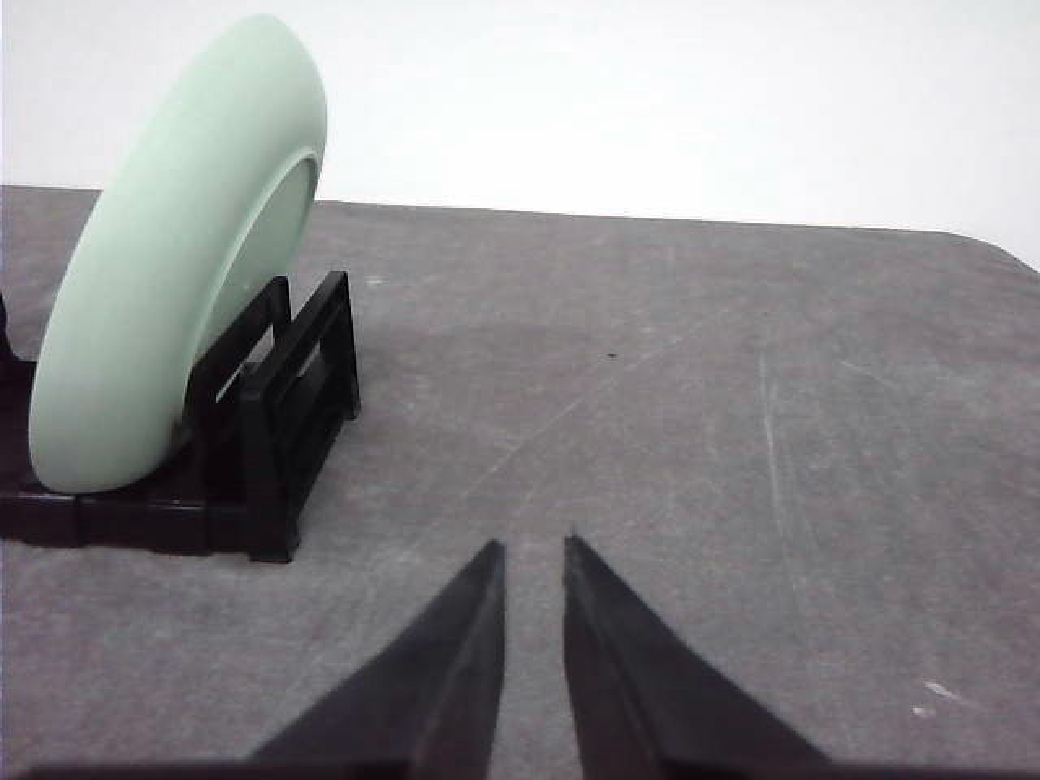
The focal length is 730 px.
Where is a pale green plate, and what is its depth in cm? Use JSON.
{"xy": [200, 218], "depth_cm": 22.1}
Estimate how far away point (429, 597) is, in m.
0.283
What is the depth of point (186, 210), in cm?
21.6
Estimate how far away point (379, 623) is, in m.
0.271
